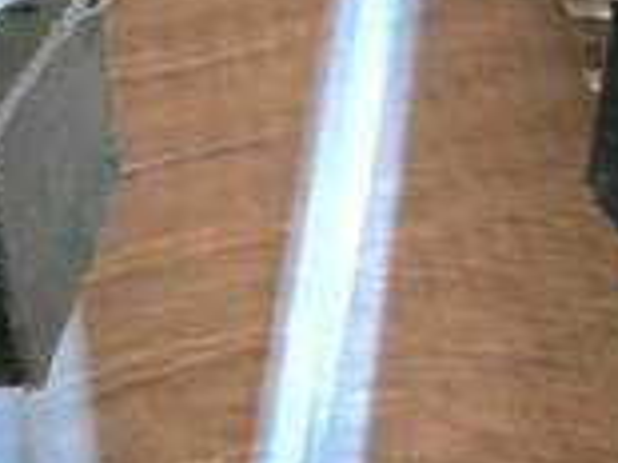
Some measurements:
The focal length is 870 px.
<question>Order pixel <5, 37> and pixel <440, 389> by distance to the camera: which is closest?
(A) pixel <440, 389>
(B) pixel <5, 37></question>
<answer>B</answer>
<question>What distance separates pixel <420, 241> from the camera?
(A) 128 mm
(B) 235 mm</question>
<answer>B</answer>
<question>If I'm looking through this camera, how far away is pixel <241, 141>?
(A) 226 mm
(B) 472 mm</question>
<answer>A</answer>
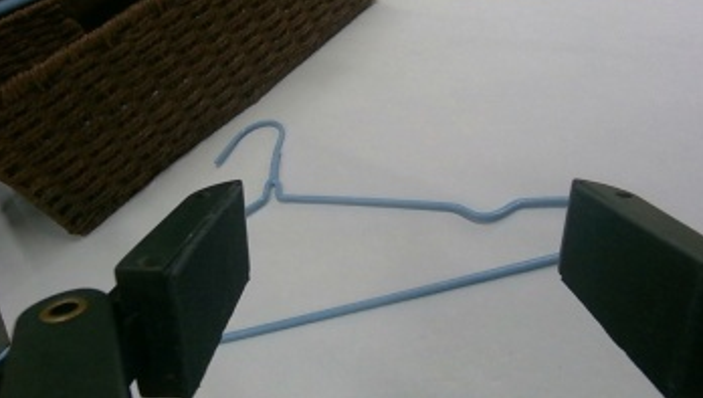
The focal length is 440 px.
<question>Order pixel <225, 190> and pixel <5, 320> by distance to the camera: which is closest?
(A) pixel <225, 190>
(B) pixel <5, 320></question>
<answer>A</answer>
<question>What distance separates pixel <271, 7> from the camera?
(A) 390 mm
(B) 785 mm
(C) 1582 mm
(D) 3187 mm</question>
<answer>A</answer>
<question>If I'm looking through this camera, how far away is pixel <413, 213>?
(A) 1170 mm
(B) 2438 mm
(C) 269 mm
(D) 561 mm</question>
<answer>C</answer>
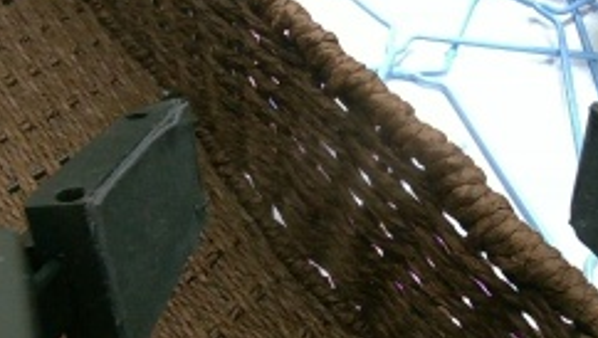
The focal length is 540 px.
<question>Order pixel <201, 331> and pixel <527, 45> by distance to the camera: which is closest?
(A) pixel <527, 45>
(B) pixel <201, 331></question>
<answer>B</answer>
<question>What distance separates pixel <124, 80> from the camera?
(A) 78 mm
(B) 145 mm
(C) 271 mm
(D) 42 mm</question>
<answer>C</answer>
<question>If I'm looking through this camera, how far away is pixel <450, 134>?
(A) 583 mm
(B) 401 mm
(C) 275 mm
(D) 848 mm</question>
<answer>C</answer>
